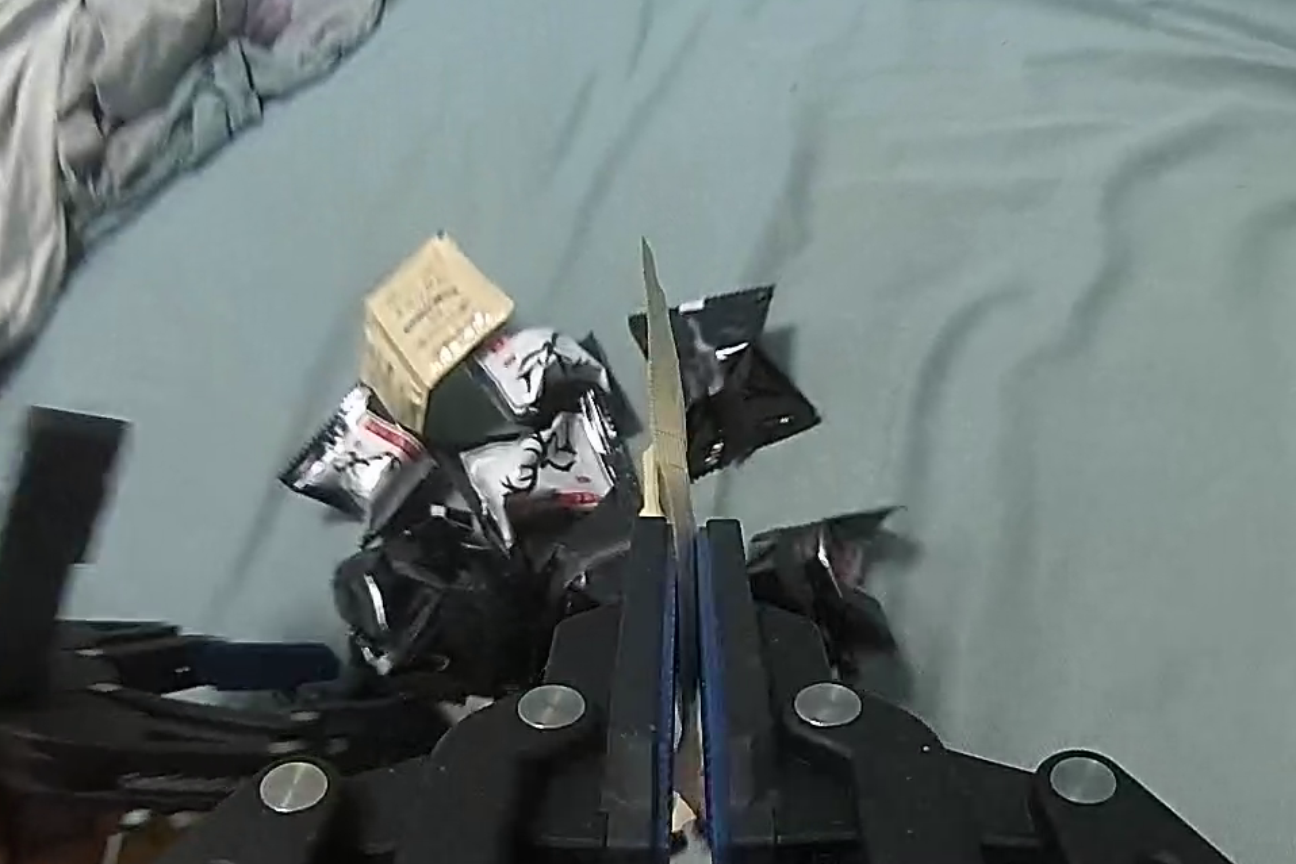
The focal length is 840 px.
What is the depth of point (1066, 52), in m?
0.398
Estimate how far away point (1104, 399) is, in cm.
26.9
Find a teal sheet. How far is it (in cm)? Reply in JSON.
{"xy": [1262, 313], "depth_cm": 26.6}
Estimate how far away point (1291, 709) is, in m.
0.179
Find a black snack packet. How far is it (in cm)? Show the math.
Location: (744, 404)
Edges: (701, 298), (757, 449)
Size in the image = √((757 - 701)² + (449 - 298)²) = 161 px
Physical size ≈ 6.1 cm
Distance = focal length · physical size / size in the image = 840 · 6.1 / 161 = 31.8 cm
